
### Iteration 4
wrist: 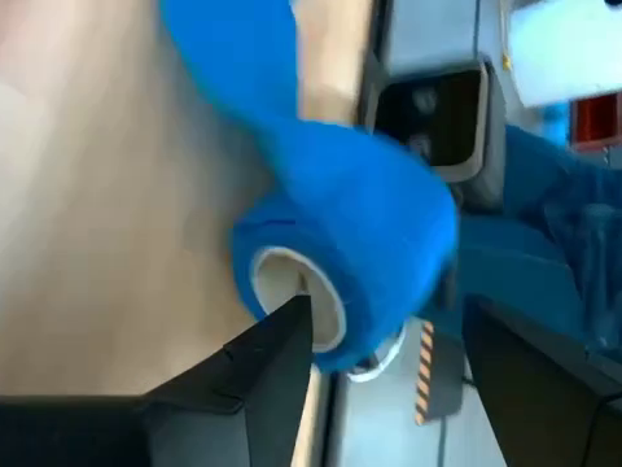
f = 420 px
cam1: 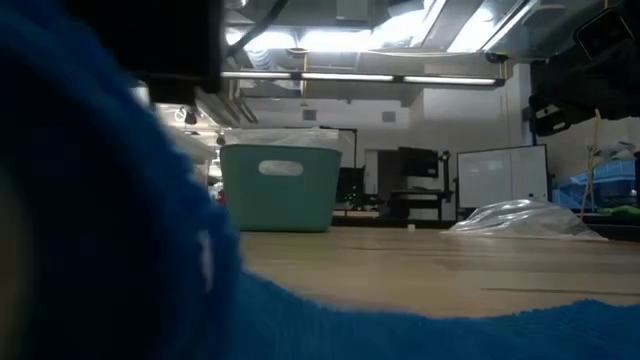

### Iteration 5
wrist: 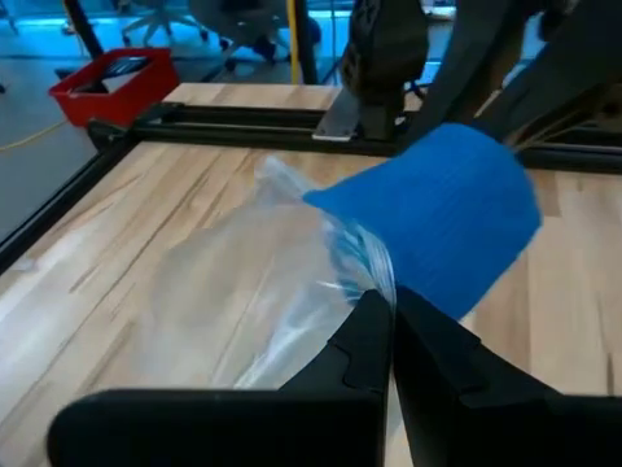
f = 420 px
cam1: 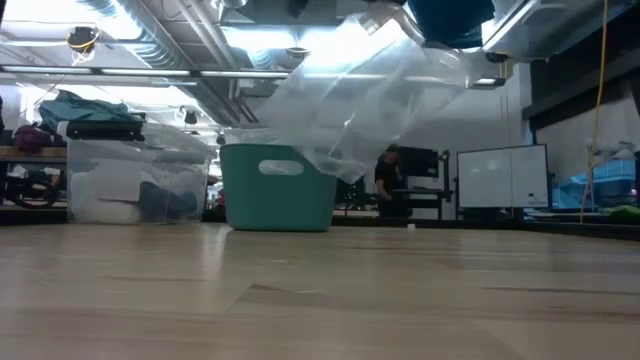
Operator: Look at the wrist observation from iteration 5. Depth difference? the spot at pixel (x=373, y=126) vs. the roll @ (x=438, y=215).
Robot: approx. 39 centimeters
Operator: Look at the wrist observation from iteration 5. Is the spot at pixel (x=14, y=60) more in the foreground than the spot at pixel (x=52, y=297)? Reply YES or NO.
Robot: NO
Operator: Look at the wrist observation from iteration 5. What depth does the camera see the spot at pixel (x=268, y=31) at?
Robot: approx. 244 centimeters
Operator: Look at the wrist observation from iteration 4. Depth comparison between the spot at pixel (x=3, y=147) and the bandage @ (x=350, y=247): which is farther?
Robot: the bandage @ (x=350, y=247)
